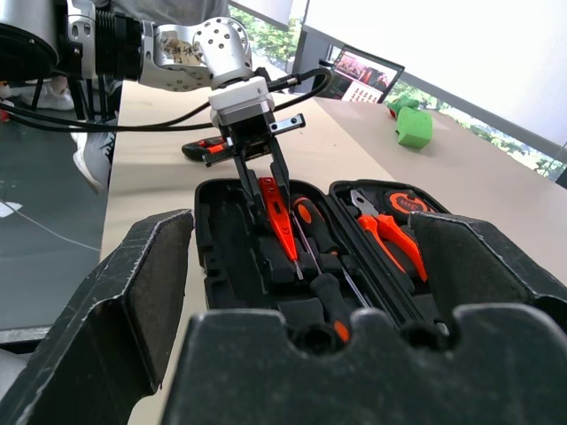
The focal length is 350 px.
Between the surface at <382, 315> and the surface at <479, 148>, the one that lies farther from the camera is the surface at <479, 148>.
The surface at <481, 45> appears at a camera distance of 844 millimeters.
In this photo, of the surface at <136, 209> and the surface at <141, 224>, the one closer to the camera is the surface at <141, 224>.
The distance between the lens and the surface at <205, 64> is 330 millimeters.
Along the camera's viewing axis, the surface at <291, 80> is 325 millimeters out.
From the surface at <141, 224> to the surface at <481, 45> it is 1015 millimeters.
